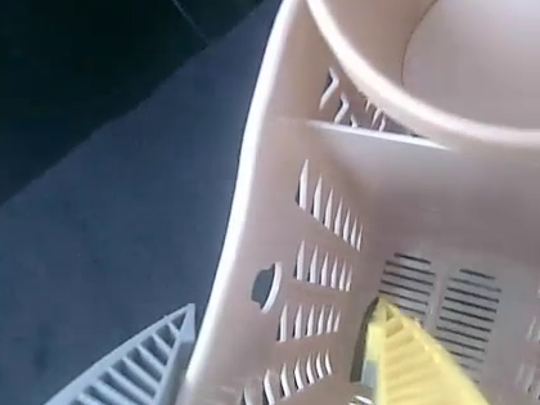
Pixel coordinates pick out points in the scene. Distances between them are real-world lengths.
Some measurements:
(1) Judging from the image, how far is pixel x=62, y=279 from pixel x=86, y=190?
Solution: 5 centimeters.
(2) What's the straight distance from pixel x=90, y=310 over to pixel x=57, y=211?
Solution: 6 centimeters.
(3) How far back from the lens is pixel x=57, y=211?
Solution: 32 centimeters.
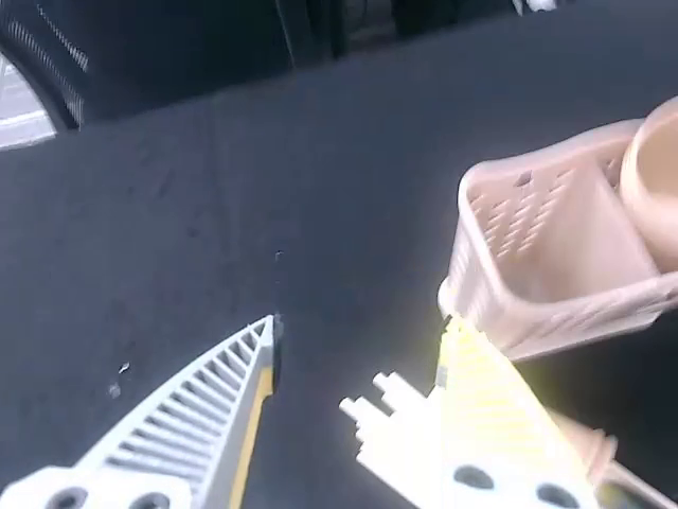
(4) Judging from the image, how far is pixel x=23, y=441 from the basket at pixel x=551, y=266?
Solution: 43 centimeters.
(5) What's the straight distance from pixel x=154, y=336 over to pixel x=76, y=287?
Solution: 10 centimeters.
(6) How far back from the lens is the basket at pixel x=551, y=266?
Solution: 35 centimeters.
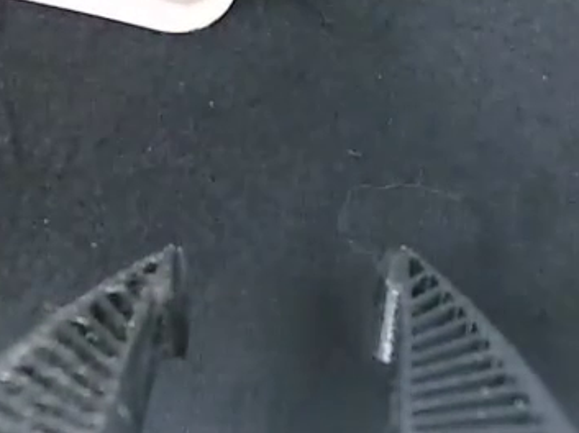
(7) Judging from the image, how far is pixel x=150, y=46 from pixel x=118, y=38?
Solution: 1 centimeter.
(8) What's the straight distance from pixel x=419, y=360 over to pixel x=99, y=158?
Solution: 11 centimeters.
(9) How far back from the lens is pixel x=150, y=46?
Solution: 20 centimeters.
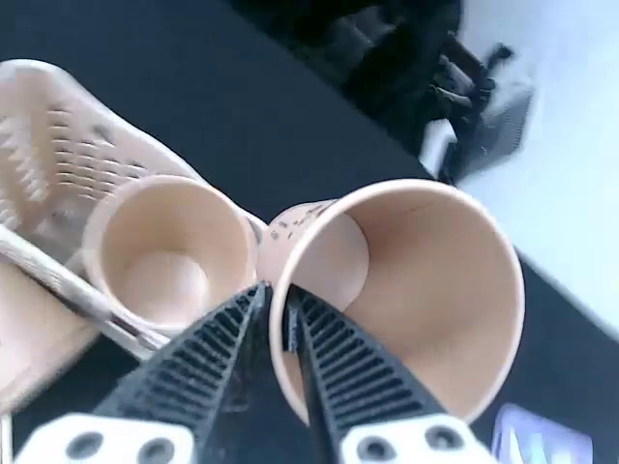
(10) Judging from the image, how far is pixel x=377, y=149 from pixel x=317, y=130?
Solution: 7 centimeters.
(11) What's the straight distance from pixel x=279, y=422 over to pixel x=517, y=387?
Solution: 27 centimeters.
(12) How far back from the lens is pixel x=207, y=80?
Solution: 42 centimeters.
